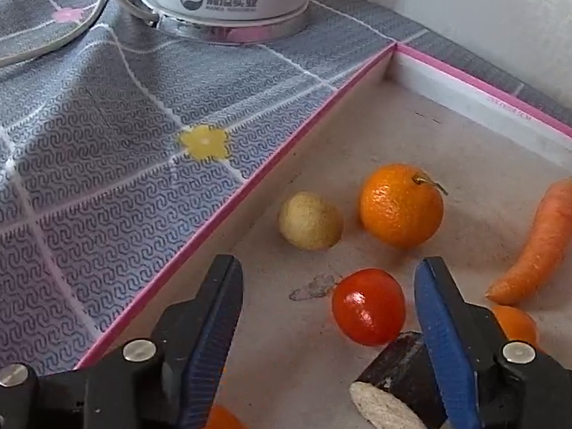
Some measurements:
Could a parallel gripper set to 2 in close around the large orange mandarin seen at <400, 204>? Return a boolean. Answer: True
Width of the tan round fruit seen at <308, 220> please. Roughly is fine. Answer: I'd put it at 1 in.
